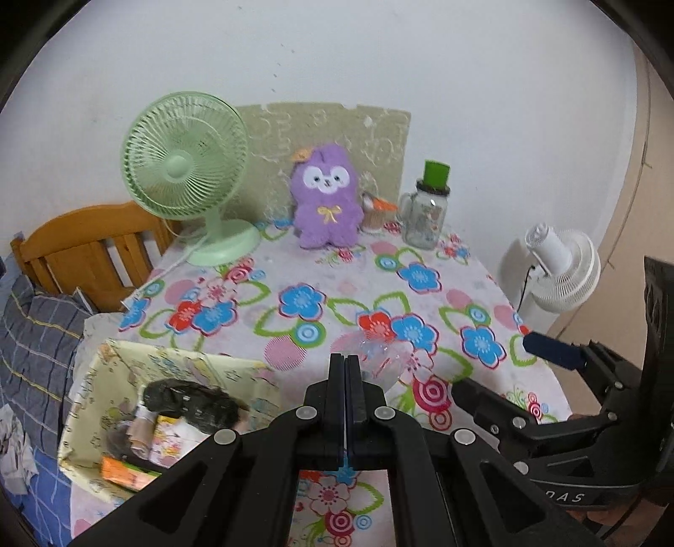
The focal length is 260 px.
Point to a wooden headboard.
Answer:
(84,248)

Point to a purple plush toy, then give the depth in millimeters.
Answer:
(327, 202), 474 millimeters

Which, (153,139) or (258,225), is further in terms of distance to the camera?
(258,225)

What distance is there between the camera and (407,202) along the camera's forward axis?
514 millimetres

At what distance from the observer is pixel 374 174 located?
564 mm

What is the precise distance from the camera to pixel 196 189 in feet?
1.065

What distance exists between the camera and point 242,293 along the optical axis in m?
0.405

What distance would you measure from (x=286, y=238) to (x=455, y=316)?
372 millimetres

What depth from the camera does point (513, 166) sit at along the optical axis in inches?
21.66

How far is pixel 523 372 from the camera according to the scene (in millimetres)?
308

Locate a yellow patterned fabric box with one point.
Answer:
(89, 381)

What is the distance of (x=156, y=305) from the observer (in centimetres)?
36.8

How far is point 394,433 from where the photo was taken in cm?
6.8

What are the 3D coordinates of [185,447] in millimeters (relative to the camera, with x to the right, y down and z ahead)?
(-138, 138, 171)

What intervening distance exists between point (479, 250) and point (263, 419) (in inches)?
31.46

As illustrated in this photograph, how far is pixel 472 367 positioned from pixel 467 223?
0.509 meters

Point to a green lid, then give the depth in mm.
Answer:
(437, 174), 442 mm

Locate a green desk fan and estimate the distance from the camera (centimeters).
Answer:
(185,168), 29.0 centimeters

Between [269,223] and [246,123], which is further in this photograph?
[269,223]

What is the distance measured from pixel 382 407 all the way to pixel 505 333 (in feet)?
1.278

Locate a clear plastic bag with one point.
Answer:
(381, 358)

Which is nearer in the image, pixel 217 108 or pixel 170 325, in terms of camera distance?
pixel 217 108

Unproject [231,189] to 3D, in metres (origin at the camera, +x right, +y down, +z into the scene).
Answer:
(-0.175, -0.169, 0.369)
